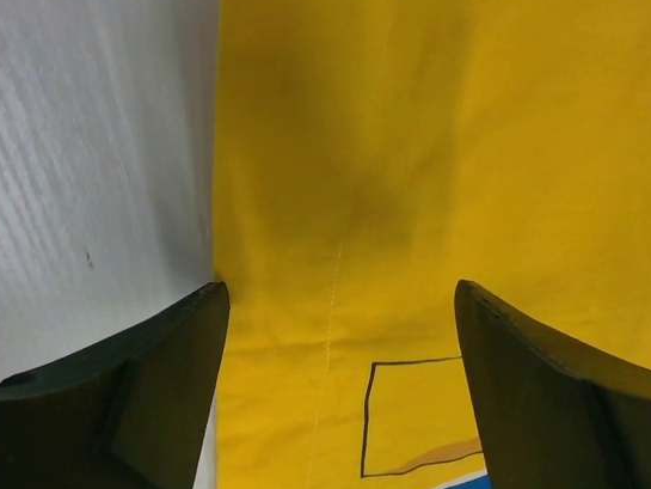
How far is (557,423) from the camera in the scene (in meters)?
0.078

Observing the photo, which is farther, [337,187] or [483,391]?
[337,187]

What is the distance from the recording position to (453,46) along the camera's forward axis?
0.125 m

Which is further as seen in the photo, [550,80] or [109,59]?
[550,80]

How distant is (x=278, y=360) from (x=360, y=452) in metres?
0.081

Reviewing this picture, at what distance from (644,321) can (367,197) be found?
0.175 meters

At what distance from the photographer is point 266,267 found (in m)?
0.150

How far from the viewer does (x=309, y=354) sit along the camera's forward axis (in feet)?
0.580

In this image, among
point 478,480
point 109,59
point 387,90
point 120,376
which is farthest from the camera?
point 478,480

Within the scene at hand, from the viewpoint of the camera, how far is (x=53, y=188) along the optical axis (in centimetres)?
11.9

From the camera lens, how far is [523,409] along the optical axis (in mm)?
92

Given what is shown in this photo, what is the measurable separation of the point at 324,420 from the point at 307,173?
11.7 centimetres

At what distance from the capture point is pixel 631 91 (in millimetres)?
149

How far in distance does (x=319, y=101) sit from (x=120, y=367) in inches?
3.18

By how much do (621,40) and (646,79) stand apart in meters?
0.020

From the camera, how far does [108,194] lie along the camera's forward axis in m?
0.124

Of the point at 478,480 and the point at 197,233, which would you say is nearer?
the point at 197,233

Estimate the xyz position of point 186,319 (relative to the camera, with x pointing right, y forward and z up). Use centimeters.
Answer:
(-3.3, 11.3, -1.8)

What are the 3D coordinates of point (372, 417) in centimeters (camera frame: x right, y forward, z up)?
(2.1, 21.0, -7.8)

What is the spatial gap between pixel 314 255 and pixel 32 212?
80 mm

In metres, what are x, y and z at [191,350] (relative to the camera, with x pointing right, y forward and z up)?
(-0.033, 0.115, -0.026)

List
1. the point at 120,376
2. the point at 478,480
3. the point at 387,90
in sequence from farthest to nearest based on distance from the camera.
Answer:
the point at 478,480
the point at 387,90
the point at 120,376

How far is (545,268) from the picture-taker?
18.6cm
